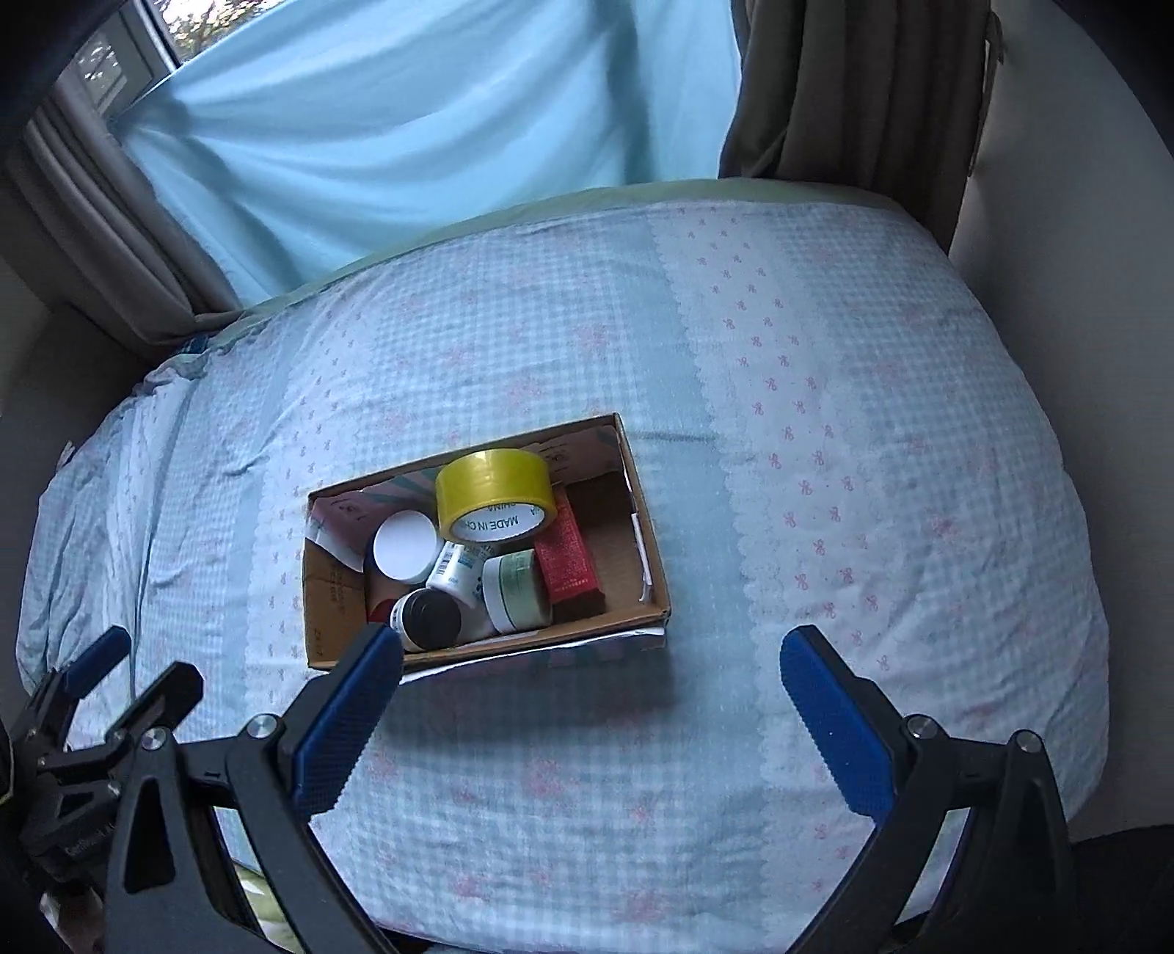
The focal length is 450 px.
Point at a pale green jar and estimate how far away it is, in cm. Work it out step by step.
Location: (513, 592)
Edges: (484, 601), (544, 586)
Apparent size = √((544 − 484)² + (601 − 586)²) = 62 px
True size ≈ 5.0 cm
Distance = focal length × true size ÷ apparent size = 450 × 5.0 ÷ 62 = 36.3 cm
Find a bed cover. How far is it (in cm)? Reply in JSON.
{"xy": [843, 442], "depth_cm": 40.5}
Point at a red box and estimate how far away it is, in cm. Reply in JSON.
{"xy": [570, 558], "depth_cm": 37.1}
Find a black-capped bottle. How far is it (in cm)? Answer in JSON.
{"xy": [428, 618], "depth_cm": 34.4}
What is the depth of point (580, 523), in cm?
42.1
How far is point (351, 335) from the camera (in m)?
0.589
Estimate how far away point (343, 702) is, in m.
0.079
